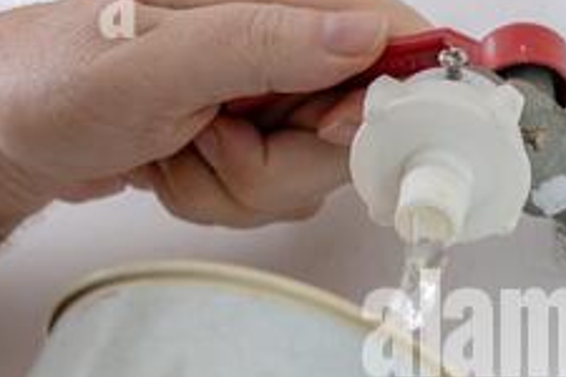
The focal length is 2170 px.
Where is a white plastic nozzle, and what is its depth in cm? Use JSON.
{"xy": [441, 157], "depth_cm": 61.0}
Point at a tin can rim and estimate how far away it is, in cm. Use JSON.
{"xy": [280, 292], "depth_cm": 51.4}
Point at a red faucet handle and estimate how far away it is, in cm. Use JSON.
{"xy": [476, 51], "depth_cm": 68.2}
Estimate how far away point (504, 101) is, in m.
0.623
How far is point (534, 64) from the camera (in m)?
0.674
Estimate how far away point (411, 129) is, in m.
0.613
